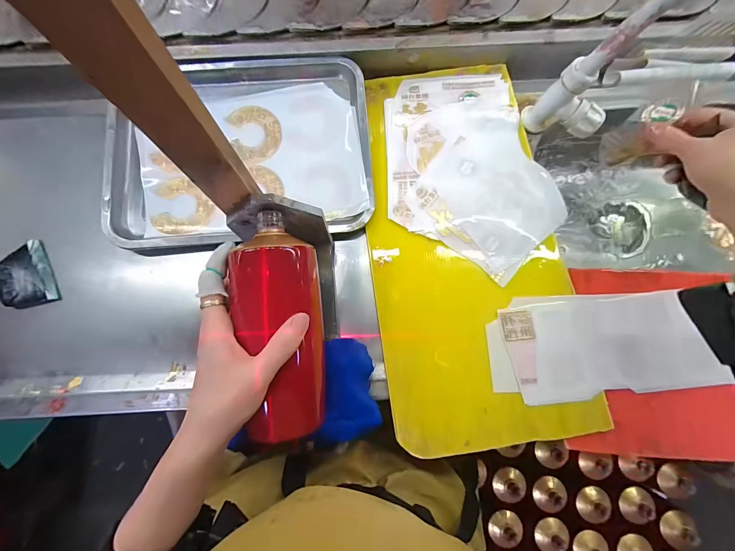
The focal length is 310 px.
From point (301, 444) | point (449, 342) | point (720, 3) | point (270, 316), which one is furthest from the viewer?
point (720, 3)

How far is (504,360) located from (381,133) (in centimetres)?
34.2

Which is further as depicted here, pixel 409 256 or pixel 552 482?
pixel 552 482

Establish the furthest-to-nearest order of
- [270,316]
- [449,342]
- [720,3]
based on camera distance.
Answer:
[720,3] > [449,342] > [270,316]

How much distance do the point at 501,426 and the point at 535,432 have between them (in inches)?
1.50

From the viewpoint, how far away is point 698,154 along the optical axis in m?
0.305

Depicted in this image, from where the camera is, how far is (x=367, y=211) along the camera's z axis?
0.406m

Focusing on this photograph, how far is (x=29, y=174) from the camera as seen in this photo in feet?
1.729

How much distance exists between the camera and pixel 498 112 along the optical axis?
442 mm

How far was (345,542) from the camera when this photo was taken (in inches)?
7.36

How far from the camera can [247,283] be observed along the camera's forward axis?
0.269m

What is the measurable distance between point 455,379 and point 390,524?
181mm

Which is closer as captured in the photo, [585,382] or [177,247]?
[585,382]

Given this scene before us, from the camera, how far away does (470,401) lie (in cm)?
35.9

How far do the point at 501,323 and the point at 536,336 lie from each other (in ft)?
0.139

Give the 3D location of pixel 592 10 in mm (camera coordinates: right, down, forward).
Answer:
(336, -395, 466)

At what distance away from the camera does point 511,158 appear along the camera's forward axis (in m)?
0.427

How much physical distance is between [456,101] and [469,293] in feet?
0.922

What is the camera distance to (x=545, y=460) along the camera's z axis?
2.419 feet

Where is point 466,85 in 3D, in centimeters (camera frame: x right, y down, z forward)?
(14.6, -27.8, 45.8)

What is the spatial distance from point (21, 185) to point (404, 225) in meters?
0.632

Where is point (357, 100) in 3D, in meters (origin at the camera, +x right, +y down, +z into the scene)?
(-0.014, -0.244, 0.435)

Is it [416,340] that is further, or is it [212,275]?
[416,340]
